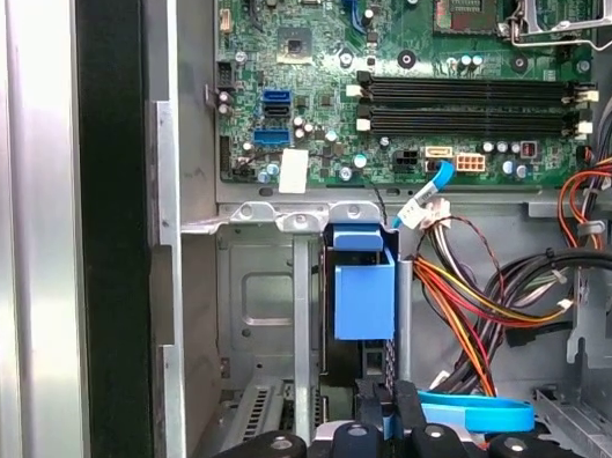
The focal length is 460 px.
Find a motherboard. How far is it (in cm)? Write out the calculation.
Pixel: (369, 56)
Opposite edges: (216, 64), (590, 64)
Size in the image = 590 - 216 = 374 px
Real size ≈ 24.4 cm
Depth = focal length × real size / size in the image = 460 × 24.4 / 374 = 30.0 cm
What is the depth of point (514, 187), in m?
0.310
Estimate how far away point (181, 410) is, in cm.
14.7
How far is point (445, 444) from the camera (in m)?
0.104
